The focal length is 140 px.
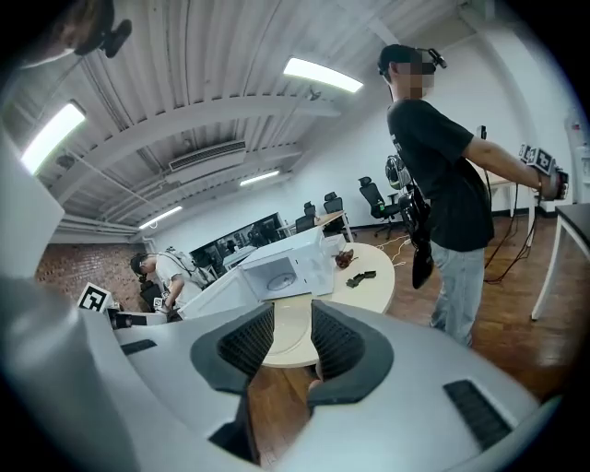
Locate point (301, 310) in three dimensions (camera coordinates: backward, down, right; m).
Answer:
(-0.553, 0.330, 0.043)

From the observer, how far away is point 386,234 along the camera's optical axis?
95.64 inches

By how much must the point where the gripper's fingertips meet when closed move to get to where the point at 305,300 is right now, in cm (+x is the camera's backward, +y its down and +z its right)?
(-49.8, 25.9, 7.1)

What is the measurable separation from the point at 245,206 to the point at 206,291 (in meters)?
4.193

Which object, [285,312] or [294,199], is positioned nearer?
[285,312]

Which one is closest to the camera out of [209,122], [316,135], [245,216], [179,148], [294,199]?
[209,122]

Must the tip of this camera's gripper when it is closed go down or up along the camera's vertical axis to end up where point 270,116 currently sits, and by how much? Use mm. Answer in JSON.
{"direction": "up", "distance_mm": 2235}

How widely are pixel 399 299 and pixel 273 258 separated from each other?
1358mm

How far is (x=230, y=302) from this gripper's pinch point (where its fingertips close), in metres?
0.621

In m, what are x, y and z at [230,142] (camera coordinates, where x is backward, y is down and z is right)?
(-2.147, -1.664, -1.125)

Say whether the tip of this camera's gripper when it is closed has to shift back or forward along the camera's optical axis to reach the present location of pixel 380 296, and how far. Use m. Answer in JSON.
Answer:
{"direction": "forward", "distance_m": 0.327}

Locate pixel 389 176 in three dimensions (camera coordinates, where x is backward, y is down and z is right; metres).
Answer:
(-1.595, -0.782, 1.335)

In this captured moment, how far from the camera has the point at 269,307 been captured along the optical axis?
0.096 metres

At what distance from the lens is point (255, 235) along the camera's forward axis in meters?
4.435

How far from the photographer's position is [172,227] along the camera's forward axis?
11.476ft

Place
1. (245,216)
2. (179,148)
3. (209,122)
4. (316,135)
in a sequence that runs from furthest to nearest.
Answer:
(245,216) → (316,135) → (179,148) → (209,122)

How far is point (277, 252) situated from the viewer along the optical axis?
0.630 meters

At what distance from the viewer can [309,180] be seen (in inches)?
159.82

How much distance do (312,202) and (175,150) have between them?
375.2 cm

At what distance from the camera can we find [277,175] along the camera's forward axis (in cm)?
443.0

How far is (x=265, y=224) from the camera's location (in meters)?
4.565

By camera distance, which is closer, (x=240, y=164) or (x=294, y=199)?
(x=240, y=164)

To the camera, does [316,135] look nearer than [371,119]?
No

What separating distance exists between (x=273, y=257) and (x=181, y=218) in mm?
4280

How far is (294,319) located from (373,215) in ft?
8.659

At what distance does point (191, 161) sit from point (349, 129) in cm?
308.6

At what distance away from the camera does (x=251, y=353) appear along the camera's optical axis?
0.231ft
